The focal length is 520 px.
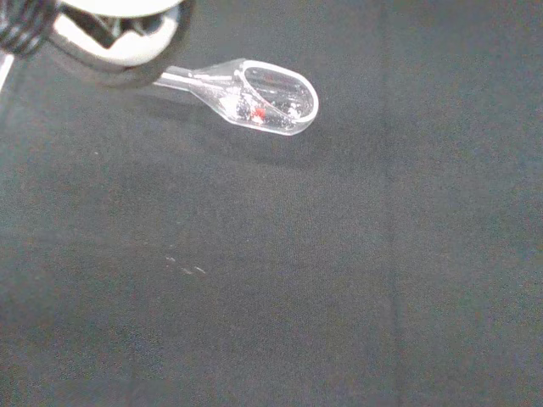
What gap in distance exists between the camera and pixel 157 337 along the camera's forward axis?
0.779ft

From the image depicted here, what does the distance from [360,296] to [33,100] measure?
0.681 feet

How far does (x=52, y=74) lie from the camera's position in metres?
0.301

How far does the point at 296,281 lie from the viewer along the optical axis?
0.852ft

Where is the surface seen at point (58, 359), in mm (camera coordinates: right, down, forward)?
(-94, 68, 228)

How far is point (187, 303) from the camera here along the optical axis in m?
0.247

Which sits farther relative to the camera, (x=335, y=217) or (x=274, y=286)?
(x=335, y=217)

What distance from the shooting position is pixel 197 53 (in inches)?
12.74

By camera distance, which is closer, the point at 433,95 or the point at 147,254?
the point at 147,254

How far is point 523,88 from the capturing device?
35.0 centimetres

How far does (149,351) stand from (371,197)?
142 millimetres

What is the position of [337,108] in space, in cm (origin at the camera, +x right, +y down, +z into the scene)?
(3.9, -5.9, 31.8)

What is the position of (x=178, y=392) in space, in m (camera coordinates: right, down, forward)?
(-0.042, 0.082, 0.228)

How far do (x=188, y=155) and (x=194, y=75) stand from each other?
0.056 meters

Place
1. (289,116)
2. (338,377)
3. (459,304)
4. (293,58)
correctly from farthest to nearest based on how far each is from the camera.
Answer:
(293,58) > (289,116) > (459,304) > (338,377)

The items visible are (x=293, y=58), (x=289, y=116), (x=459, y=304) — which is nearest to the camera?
(x=459, y=304)

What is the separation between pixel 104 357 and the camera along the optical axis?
23.1 cm

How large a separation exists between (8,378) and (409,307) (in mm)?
186

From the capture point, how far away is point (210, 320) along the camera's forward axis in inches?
9.62

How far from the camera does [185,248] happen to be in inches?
10.24

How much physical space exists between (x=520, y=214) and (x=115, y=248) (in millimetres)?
225

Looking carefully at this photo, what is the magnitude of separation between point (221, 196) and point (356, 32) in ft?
0.521

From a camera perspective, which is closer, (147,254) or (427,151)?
(147,254)
